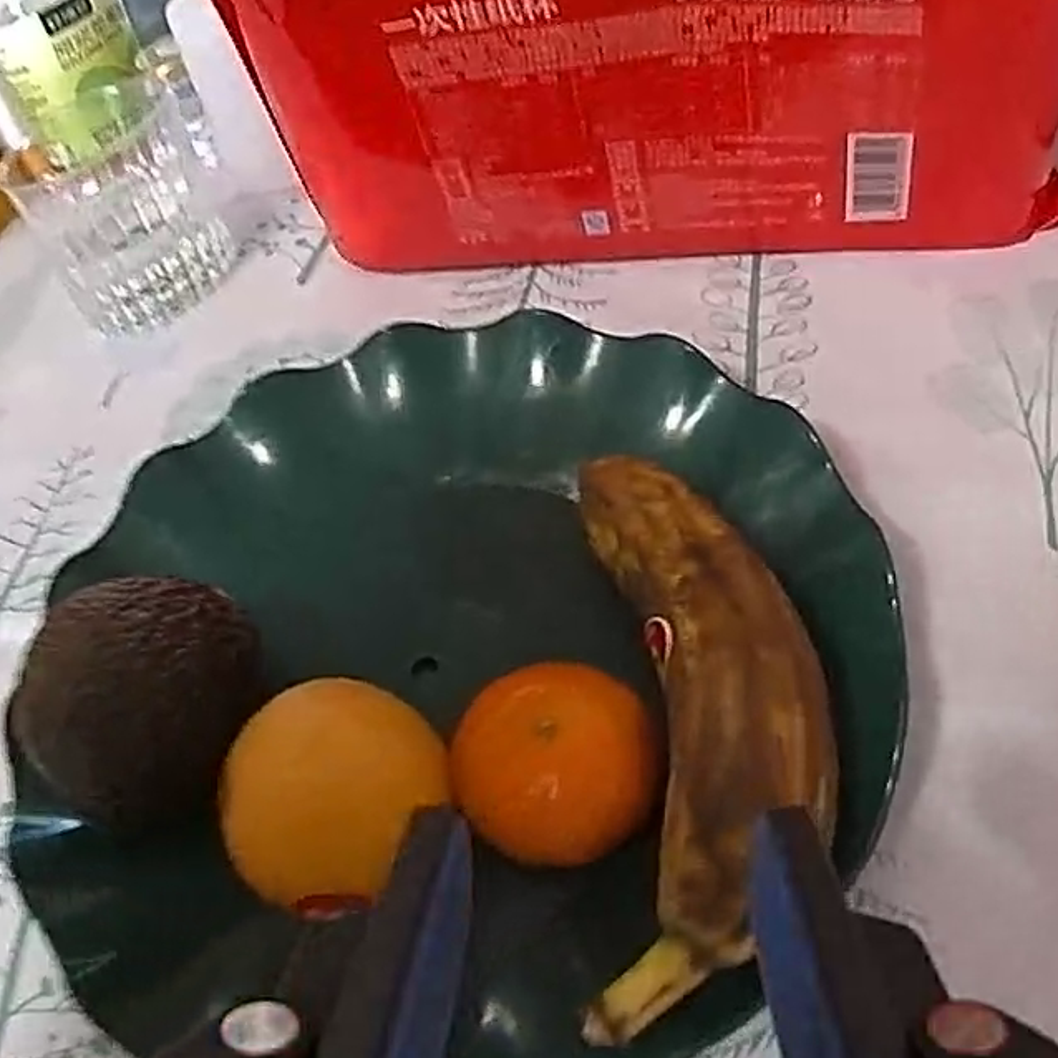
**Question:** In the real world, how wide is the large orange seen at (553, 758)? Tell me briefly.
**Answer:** Around 4.6 centimeters, I'd say.

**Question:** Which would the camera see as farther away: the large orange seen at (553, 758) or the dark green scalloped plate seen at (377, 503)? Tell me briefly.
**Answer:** The dark green scalloped plate sits farther back.

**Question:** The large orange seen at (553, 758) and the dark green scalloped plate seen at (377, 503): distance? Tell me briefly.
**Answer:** My estimate is 12.3 centimeters.

